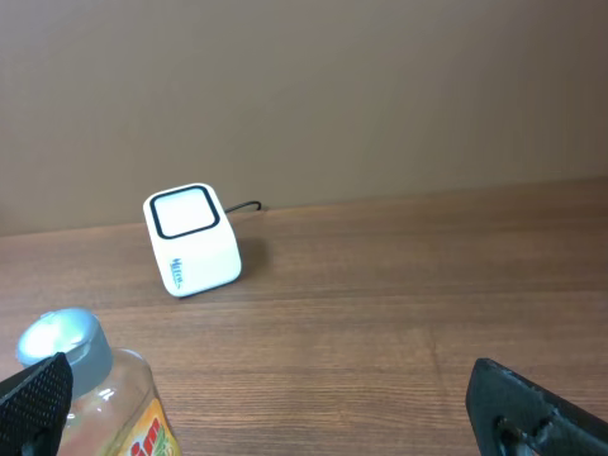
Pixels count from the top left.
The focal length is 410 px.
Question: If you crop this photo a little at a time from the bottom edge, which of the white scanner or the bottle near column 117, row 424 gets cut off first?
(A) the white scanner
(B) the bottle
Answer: B

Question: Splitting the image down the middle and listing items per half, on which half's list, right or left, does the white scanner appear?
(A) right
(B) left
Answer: B

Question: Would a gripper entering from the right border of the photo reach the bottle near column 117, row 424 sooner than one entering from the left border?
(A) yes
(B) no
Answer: B

